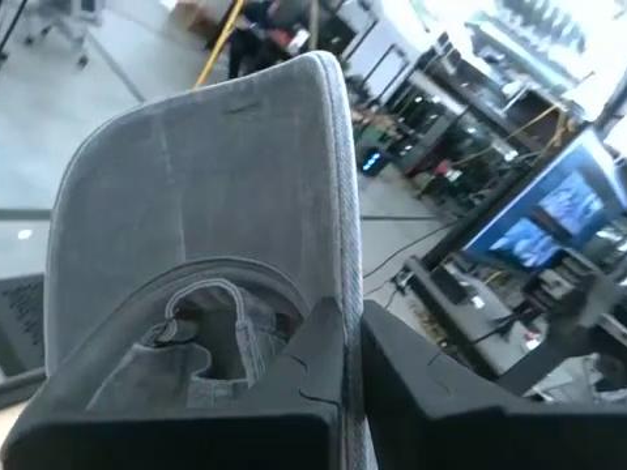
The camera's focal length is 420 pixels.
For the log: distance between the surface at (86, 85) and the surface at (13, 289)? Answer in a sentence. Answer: The surface at (13, 289) lies at a distance from the surface at (86, 85) of about 282.6 cm.
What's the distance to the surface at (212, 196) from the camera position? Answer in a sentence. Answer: The distance between the lens and the surface at (212, 196) is 15.4 cm.
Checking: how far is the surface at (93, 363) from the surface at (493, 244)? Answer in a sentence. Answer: A straight line from the surface at (93, 363) to the surface at (493, 244) would be 121.2 cm long.
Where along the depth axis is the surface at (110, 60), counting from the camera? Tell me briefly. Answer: The scene depth at the surface at (110, 60) is 375.0 cm.
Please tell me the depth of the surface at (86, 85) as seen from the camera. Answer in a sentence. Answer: The camera sees the surface at (86, 85) at a depth of 311.0 cm.
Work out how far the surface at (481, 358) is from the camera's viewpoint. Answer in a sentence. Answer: The picture puts the surface at (481, 358) at a depth of 105.0 cm.
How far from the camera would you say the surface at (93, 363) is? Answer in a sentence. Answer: The z-distance from the camera to the surface at (93, 363) is 14.3 cm.
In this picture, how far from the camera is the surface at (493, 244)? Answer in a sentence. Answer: The surface at (493, 244) has a depth from the camera of 120.5 cm.
